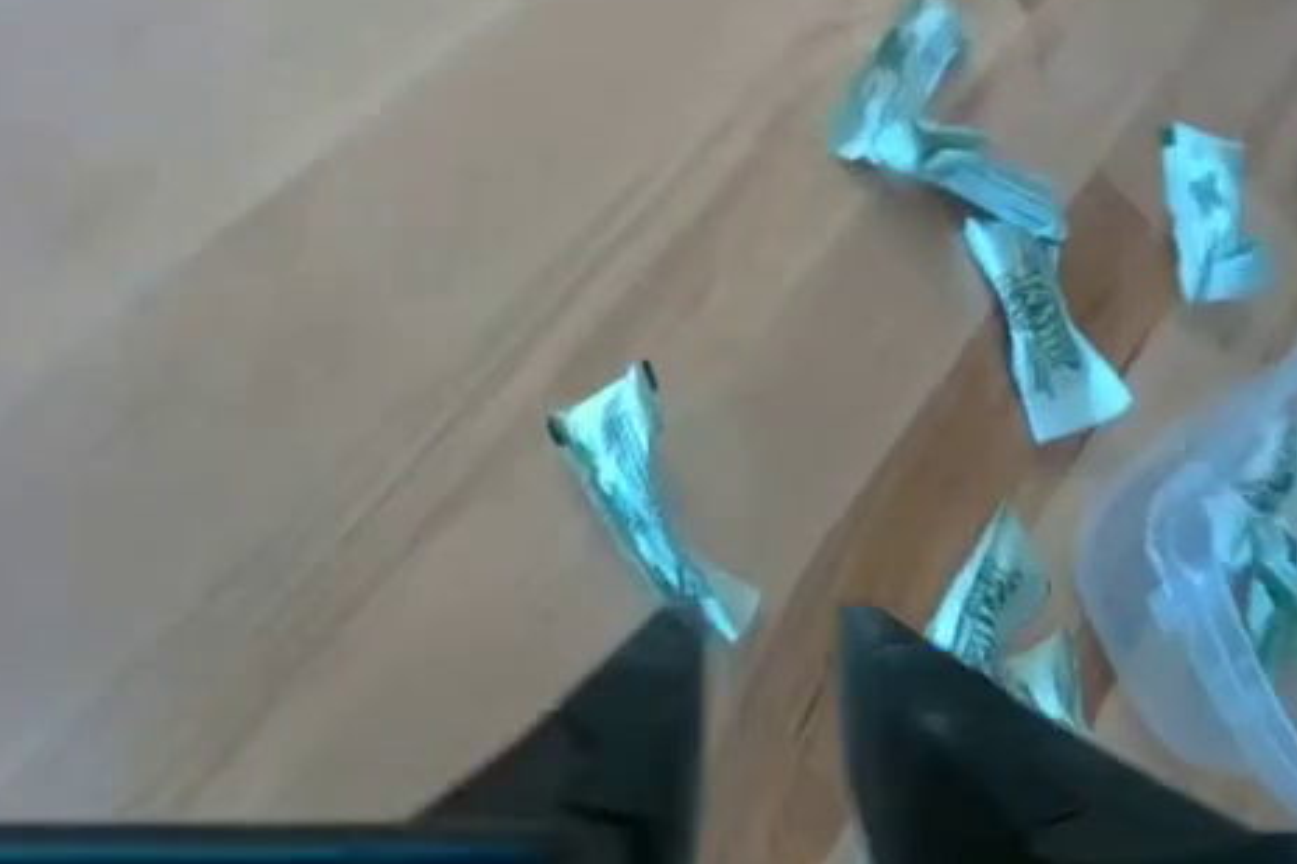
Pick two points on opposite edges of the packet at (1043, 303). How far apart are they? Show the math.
Physical span ~ 5.7 cm
Opposite edges: (1017, 226), (1086, 430)
Span in the image = sqrt((1086 - 1017)**2 + (430 - 226)**2) = 215 px
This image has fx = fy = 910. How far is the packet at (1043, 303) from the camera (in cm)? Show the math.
Distance = focal length * physical span / span in the image = 910 * 5.7 / 215 = 24.1 cm
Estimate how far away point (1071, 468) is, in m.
0.242
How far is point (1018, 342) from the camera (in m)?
0.233
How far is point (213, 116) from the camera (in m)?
0.175
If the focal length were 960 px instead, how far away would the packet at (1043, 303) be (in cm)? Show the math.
Distance = focal length * physical span / span in the image = 960 * 5.7 / 215 = 25.5 cm
